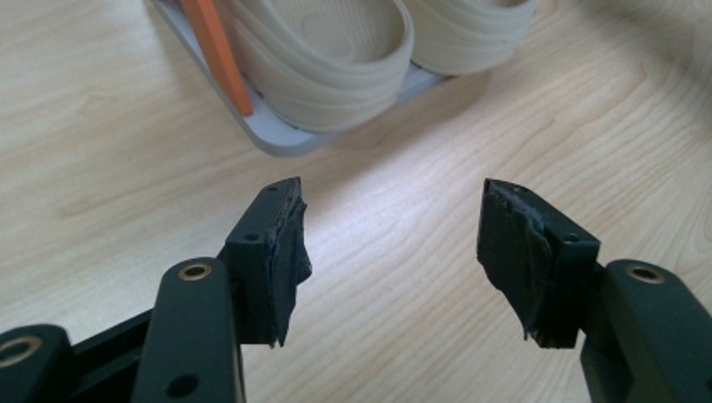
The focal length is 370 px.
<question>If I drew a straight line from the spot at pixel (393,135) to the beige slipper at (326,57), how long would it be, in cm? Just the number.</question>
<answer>8.1</answer>
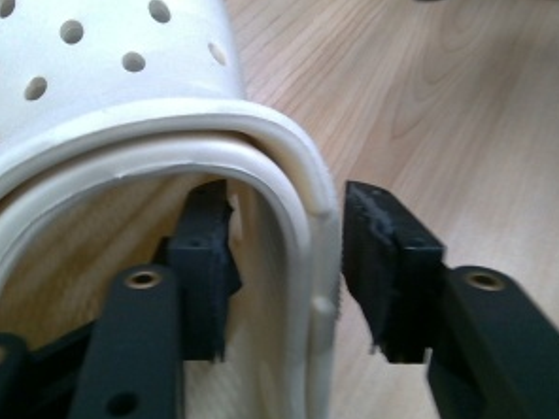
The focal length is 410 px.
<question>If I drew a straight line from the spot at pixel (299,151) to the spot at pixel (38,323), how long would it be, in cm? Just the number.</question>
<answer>10.8</answer>
